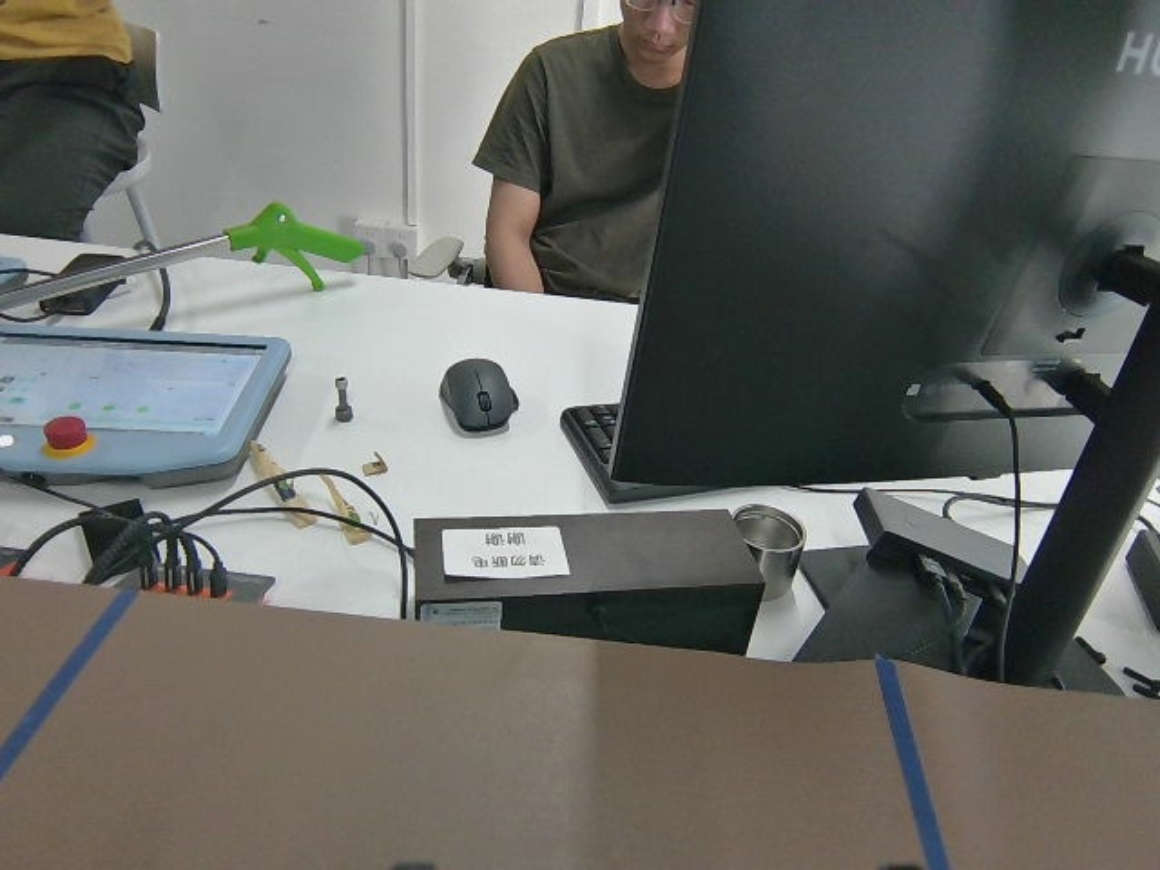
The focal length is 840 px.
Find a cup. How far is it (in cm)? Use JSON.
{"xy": [771, 533], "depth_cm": 64.5}
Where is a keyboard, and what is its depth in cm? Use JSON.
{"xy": [589, 425], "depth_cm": 79.2}
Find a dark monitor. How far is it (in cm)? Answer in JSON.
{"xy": [908, 182], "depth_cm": 42.0}
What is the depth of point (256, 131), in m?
2.182
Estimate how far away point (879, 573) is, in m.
0.609
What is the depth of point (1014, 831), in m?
0.372
